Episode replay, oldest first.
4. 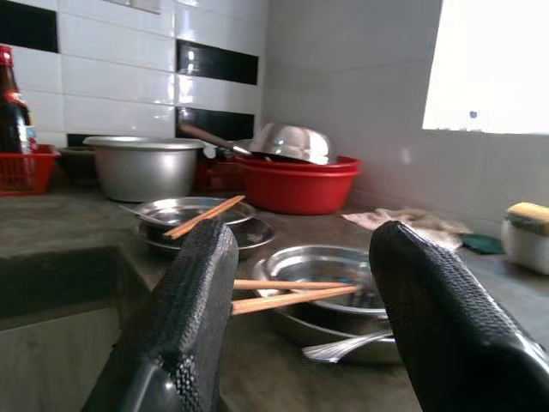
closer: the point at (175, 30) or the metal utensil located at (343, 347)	the metal utensil located at (343, 347)
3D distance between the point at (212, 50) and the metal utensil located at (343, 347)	102 centimeters
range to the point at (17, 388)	44 centimeters
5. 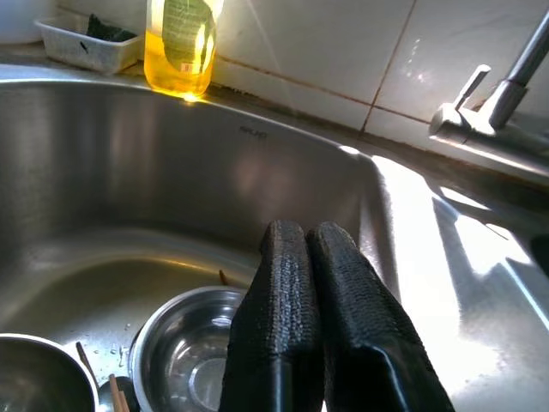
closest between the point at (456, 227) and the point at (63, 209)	the point at (456, 227)
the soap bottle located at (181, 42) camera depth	34 centimeters
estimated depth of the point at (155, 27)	34 centimeters
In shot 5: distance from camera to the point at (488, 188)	37 centimeters
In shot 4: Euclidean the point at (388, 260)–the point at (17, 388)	55 centimeters
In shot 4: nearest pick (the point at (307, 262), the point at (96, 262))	the point at (307, 262)
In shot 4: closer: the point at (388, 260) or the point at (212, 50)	the point at (388, 260)
